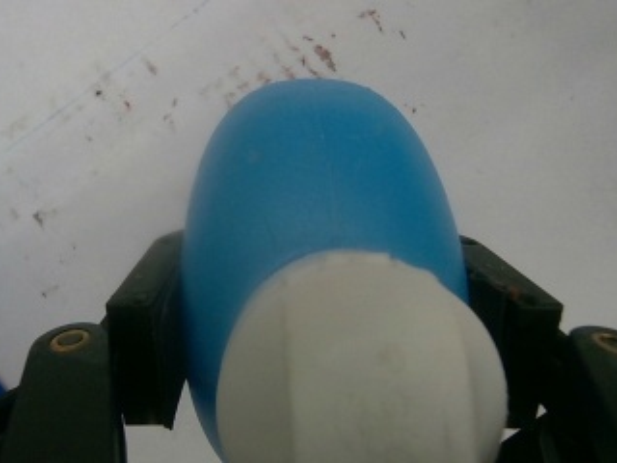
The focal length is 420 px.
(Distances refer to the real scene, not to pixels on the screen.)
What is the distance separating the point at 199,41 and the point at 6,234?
151 millimetres

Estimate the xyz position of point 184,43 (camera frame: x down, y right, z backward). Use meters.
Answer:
(-0.102, -0.068, -0.222)

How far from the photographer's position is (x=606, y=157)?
0.821 feet

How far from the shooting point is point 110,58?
218 mm

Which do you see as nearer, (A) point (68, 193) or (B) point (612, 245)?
(A) point (68, 193)

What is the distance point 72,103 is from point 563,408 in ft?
0.81

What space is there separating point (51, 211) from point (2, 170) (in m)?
0.03

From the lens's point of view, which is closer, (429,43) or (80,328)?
(80,328)

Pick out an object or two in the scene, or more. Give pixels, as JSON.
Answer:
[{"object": "blue bottle", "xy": [317, 193]}, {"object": "white cap", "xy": [359, 363]}]

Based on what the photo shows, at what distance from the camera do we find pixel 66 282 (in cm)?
22.2

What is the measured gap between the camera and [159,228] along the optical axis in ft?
0.74

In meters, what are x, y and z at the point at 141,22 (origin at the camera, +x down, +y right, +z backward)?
(-0.114, -0.091, -0.219)

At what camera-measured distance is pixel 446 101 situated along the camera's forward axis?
0.785 ft

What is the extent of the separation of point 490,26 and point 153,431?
297 millimetres

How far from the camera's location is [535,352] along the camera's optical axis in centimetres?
7.7

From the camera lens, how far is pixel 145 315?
69 mm

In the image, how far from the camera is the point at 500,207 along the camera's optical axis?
24.6 cm

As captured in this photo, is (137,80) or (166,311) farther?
(137,80)
